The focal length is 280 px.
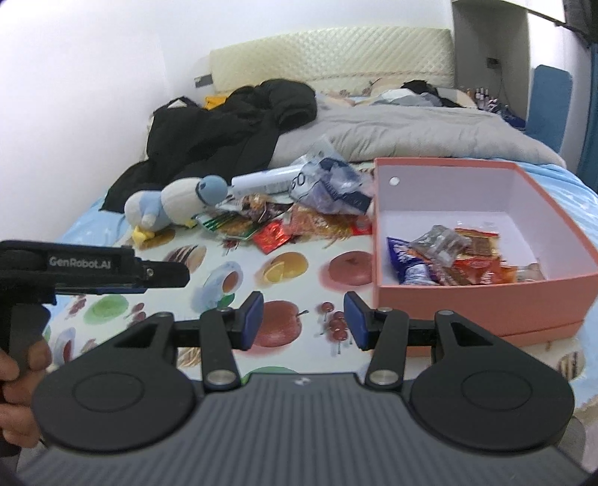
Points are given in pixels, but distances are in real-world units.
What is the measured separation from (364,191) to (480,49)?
1.99 metres

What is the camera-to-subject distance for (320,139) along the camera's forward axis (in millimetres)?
710

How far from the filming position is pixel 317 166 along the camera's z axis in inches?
21.78

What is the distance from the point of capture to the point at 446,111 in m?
0.99

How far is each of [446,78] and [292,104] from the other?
1531 mm

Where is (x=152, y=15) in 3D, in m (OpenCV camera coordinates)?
(-1.260, -1.806, 1.521)

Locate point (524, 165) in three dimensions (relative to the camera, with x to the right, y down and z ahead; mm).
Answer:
(666, -202, 621)

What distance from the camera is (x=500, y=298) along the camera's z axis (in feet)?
0.69

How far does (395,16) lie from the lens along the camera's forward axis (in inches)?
58.08

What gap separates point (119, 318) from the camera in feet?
1.26

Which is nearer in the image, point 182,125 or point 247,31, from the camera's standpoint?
point 182,125

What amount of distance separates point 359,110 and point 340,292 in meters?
0.80

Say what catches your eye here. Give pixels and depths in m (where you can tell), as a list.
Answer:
- fruit-print cloth (288, 269): 0.455 m
- salmon-pink box (486, 305): 0.218 m
- red packet (271, 236): 0.517 m
- clear plastic bag (329, 185)
- blue-and-white plush penguin (176, 204): 0.552 m
- grey duvet (411, 135): 0.750 m

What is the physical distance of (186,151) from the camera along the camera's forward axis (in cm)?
75.0

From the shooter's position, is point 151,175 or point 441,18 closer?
point 151,175

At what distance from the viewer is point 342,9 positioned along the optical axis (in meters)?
1.51

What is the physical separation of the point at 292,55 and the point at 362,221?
169.6 cm

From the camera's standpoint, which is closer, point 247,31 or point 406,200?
point 406,200
